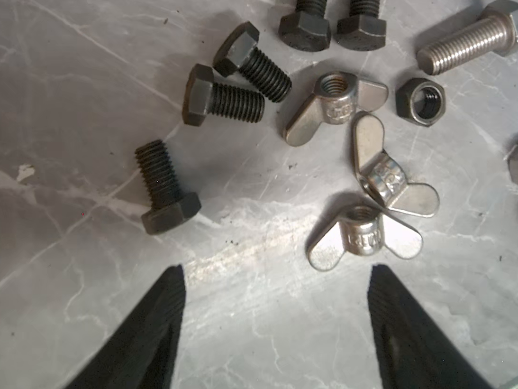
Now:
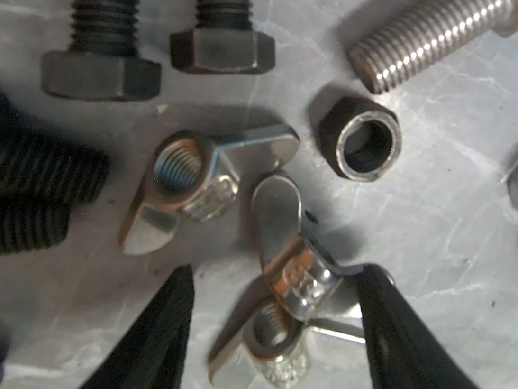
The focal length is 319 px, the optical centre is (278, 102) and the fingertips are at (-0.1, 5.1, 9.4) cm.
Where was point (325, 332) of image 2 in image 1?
[393, 222]
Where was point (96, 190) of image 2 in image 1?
[281, 96]
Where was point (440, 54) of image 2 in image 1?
[470, 57]
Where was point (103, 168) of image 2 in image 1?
[289, 83]
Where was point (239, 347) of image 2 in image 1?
[334, 226]
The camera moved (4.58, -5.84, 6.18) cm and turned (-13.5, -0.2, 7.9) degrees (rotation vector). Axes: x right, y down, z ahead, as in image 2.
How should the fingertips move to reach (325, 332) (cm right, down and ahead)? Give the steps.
In image 1: (393, 222)
Lens distortion: small
Corrected for the turn = (393, 222) rotated by (13.5, 0.2, -7.9) degrees = (398, 126)
Disparity in y = 126 - 332 = -206 px
Pixels from centre = 126 - 102 = 24 px
Depth = (focal length · move down - pixels from centre · move ahead) / disparity = (319 · (-5.84) - 24 · 6.18) / (-206) = (-1862.96 - 148.32) / (-206) = -2011.28 / (-206) = 9.8 cm
Right of the camera ≈ 1.5 cm
Down from the camera ≈ 6.6 cm
From the fingertips = (right, down, depth) - fingertips = (1.5, 6.6, 9.8) - (-0.1, 5.1, 9.4) = (1.6, 1.5, 0.4) cm
Between the fingers? maybe
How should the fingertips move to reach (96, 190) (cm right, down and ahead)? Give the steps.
In image 1: (281, 96)
Lens distortion: small
Corrected for the turn = (281, 96) rotated by (13.5, 0.2, -7.9) degrees = (276, 19)
Disparity in x = 276 - 96 = 180 px
Pixels from centre = 276 - 278 = -2 px
Depth = (focal length · move right - pixels from centre · move ahead) / disparity = (319 · 4.58 - (-2) · 6.18) / 180 = (1461.02 - (-12.36)) / 180 = 1473.38 / 180 = 8.2 cm
Right of the camera ≈ -4.6 cm
Down from the camera ≈ 2.1 cm
From the fingertips = (right, down, depth) - fingertips = (-4.6, 2.1, 8.2) - (-0.1, 5.1, 9.4) = (-4.5, -3.0, -1.2) cm
Between the fingers? no
